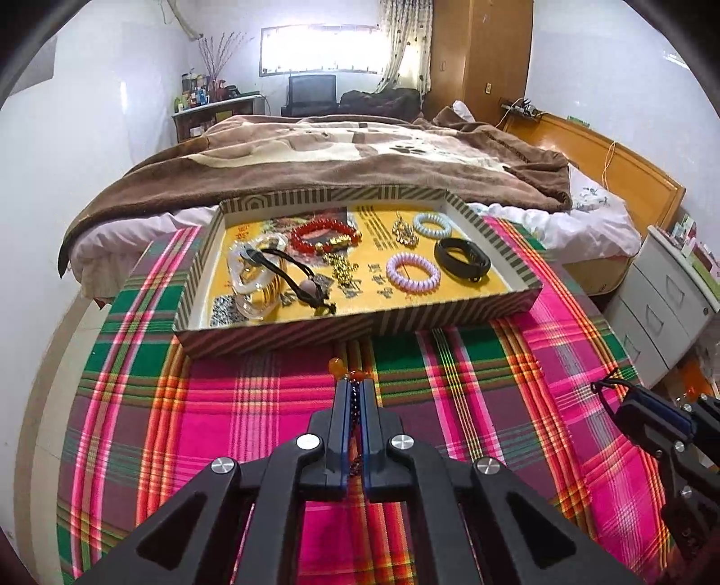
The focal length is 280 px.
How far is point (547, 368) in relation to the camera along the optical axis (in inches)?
7.99

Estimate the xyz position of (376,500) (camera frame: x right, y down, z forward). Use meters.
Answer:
(0.006, 0.052, 0.066)

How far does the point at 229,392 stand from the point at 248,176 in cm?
59.0

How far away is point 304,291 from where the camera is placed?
0.21m

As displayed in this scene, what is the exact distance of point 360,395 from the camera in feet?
0.35

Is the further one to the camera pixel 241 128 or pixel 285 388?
pixel 241 128

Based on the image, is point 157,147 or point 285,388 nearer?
point 285,388

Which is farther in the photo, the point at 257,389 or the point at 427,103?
the point at 427,103

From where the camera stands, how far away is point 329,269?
27.1cm

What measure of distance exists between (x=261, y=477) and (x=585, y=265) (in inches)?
37.71

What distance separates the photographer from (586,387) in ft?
0.61

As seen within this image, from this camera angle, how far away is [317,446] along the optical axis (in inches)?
3.03

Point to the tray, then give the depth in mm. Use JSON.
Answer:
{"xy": [360, 315], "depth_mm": 191}

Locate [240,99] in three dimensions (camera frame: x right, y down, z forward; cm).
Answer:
(-94.7, -174.5, 158.3)

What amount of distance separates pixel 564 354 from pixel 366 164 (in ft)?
2.19

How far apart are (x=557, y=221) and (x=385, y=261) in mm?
657

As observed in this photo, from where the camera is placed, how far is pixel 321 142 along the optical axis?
0.82 metres

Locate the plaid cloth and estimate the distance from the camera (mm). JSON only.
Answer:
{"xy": [495, 383], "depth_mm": 194}

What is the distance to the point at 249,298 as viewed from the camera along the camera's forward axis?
0.21 m

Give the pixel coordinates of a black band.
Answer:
(461, 259)
